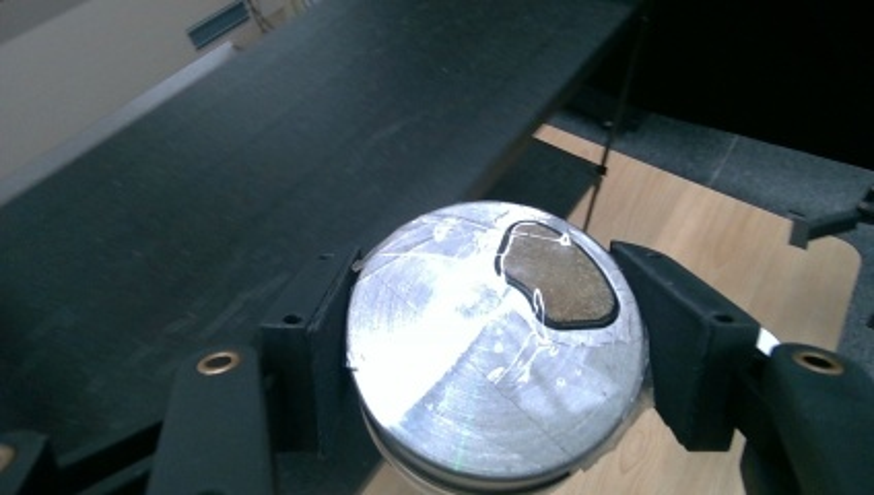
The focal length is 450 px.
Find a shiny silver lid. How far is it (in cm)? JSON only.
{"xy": [495, 345], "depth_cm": 8.0}
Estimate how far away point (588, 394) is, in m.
0.076
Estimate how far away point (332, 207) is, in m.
0.292
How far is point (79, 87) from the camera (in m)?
1.294
